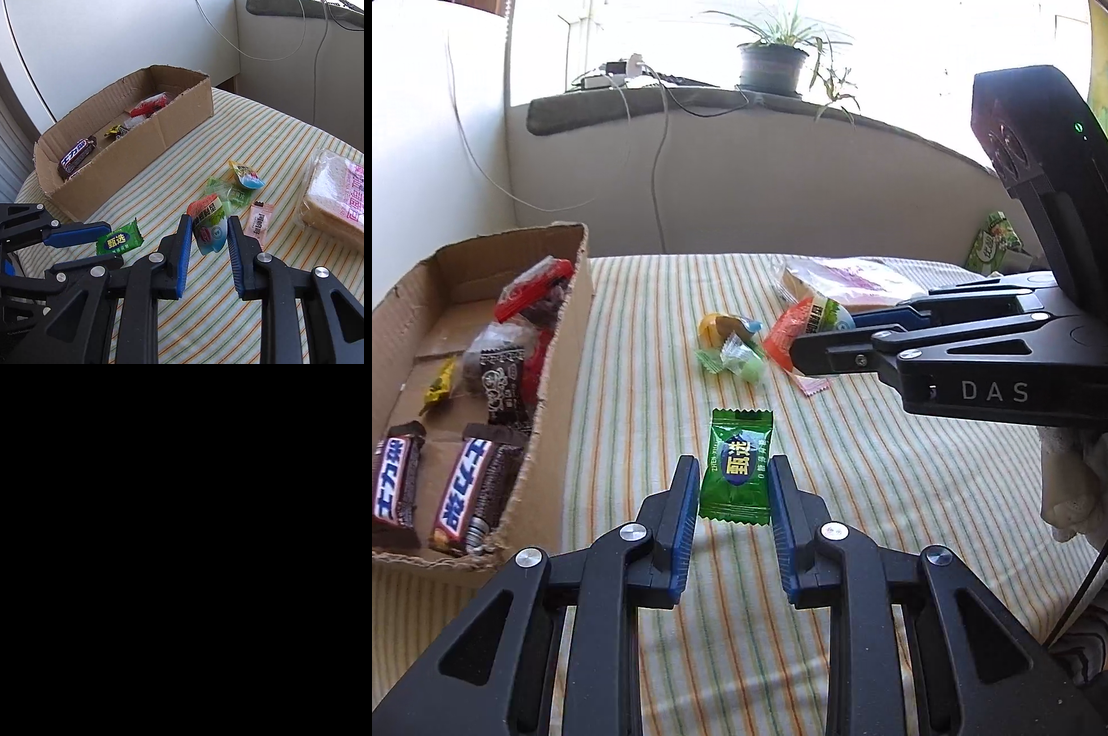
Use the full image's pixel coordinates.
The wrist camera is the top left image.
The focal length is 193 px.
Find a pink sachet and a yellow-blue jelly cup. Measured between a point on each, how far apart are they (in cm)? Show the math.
Pink sachet: at (259, 221), depth ≈ 16.7 cm
Yellow-blue jelly cup: at (245, 174), depth ≈ 18.0 cm
Gap in the image plane ≈ 4.4 cm
Depth gap = 18.0 − 16.7 = 1.3 cm
Straight-line distance = √(gap in the image plane² + depth gap²) = √(4.4² + 1.3²) = 4.6 cm
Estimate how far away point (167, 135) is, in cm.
23.0
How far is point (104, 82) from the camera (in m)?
0.339
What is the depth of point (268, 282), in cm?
6.5
